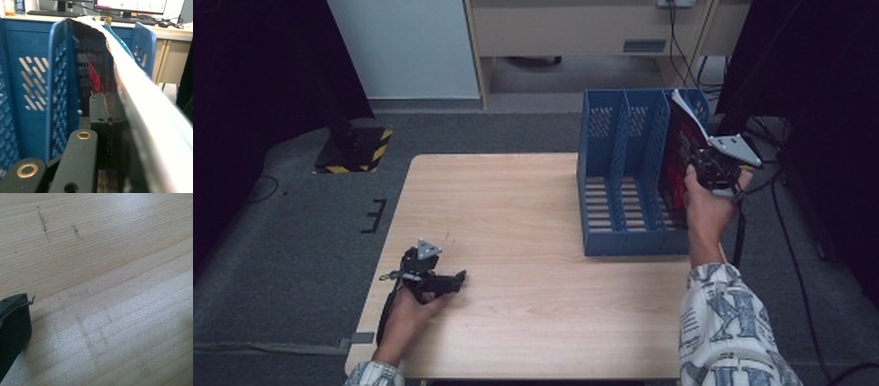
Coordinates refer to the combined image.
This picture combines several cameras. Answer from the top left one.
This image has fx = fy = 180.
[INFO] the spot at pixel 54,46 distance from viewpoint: 0.147 meters
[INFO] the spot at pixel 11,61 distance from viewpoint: 0.230 meters
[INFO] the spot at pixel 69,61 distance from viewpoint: 0.214 meters
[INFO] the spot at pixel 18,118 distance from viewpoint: 0.274 meters
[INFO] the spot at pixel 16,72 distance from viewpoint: 0.238 meters
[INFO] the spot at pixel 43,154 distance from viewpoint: 0.312 meters
